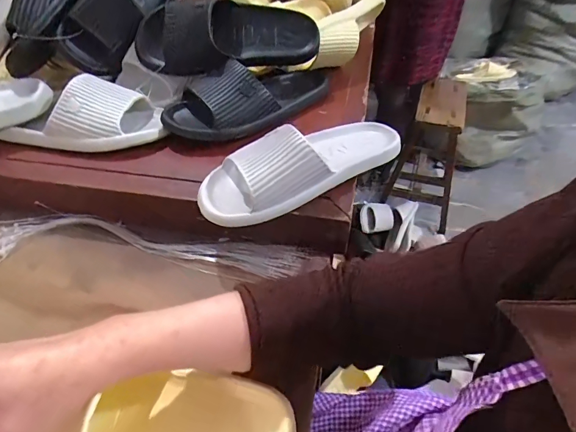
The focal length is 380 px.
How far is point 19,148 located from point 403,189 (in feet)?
4.467

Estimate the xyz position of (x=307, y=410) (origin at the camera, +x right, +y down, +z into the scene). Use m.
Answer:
(0.017, 0.175, 0.341)

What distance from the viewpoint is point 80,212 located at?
51.6 centimetres

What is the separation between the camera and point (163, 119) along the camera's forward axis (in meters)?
0.528

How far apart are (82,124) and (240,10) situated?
10.80 inches

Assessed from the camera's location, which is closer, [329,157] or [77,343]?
[77,343]

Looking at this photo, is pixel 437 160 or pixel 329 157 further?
pixel 437 160

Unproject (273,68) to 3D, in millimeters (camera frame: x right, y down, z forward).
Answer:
(-25, -245, 629)

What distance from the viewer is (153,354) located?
28.0cm

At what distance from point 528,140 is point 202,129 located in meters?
1.807

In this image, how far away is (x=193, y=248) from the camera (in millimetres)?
481

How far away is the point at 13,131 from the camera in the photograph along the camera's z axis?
536mm

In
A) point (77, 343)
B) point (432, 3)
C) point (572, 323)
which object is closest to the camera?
point (572, 323)

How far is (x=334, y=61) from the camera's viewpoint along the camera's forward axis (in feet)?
2.286

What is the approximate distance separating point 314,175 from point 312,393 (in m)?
0.223

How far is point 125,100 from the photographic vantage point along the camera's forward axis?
0.537m

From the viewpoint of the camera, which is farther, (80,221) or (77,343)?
(80,221)

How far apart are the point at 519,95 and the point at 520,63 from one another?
1.222ft

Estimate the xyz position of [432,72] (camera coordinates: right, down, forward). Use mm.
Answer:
(733, -730, 1923)

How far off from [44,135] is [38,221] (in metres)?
0.119

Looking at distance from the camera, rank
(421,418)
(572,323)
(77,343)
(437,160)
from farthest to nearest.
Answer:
1. (437,160)
2. (421,418)
3. (77,343)
4. (572,323)

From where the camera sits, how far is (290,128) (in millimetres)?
433

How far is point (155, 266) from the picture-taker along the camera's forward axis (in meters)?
0.463
